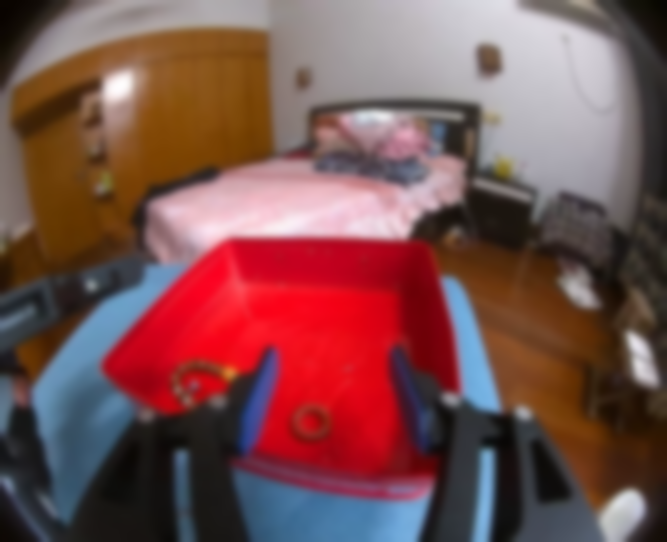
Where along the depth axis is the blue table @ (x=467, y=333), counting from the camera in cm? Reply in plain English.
24.2 cm or so.

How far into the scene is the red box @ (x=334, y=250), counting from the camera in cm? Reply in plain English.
It's about 28.6 cm away.

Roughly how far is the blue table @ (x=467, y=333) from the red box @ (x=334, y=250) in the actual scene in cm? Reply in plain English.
Just about 17.4 cm.

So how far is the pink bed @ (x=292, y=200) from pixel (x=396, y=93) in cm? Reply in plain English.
About 192.9 cm.

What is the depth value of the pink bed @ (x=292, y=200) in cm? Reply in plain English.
Looks like 86.6 cm.

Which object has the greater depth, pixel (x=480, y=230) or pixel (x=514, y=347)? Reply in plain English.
The farther one is pixel (x=480, y=230).

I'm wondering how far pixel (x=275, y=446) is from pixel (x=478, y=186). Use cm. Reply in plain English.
They're about 186.5 cm apart.

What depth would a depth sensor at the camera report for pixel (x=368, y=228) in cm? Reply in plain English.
I'd estimate 96.5 cm.

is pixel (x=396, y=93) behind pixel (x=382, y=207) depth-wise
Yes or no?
Yes

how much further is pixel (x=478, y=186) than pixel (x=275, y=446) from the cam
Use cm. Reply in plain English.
Pixel (x=478, y=186) sits 132.0 cm further back.

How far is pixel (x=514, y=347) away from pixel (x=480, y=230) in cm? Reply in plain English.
Estimated: 107.1 cm.

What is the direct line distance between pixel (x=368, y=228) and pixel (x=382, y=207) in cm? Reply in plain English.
About 13.0 cm, straight-line.

